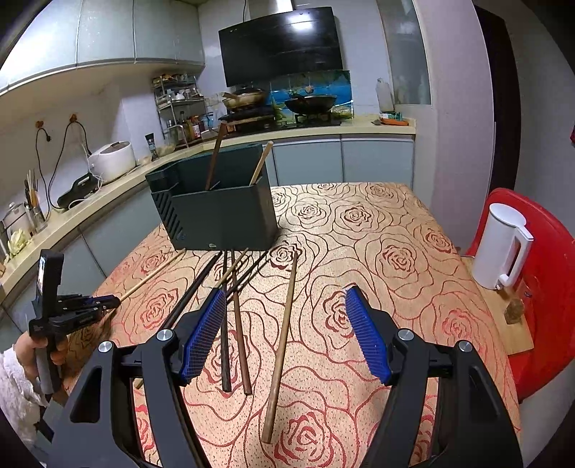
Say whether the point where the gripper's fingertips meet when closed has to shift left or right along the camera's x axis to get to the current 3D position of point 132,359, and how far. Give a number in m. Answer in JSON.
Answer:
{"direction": "left", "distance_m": 0.060}

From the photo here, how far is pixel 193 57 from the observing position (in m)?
1.182

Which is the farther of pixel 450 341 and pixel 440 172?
pixel 440 172

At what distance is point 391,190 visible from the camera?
0.498m

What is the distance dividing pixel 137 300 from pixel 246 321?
20.1 centimetres

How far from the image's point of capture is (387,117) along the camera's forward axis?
3.856ft

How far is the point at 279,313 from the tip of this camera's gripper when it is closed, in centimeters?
13.2

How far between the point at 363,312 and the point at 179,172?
37.3 centimetres

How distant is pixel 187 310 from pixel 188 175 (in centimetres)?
22.9

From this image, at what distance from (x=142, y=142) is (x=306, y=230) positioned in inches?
52.72

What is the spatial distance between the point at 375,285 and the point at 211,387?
0.736 feet

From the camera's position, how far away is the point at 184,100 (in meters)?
1.253

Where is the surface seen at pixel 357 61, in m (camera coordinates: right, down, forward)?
(0.502, -1.217, 1.125)

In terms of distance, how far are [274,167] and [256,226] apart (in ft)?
2.983

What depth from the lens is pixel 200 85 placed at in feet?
4.742

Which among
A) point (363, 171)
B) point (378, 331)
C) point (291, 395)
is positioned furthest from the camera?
point (363, 171)

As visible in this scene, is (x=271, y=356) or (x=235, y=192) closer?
(x=271, y=356)

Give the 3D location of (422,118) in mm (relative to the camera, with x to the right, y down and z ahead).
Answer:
(611, -523, 744)

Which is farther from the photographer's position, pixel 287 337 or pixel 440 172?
pixel 440 172

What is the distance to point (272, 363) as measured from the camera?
19.5 centimetres

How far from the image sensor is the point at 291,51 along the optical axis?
3.614 ft

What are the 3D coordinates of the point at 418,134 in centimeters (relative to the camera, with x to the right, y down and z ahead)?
(62.9, -48.3, 82.9)

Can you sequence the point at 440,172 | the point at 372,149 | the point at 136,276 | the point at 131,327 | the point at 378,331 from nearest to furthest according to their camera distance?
the point at 378,331, the point at 131,327, the point at 136,276, the point at 440,172, the point at 372,149

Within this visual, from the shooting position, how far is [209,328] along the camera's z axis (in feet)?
0.298

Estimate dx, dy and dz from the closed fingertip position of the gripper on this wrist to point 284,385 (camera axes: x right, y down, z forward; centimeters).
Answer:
(-0.2, 10.2, 4.3)

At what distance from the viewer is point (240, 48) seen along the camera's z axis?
3.721ft

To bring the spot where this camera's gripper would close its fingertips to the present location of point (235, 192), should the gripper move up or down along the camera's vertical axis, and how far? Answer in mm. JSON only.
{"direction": "up", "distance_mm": 100}
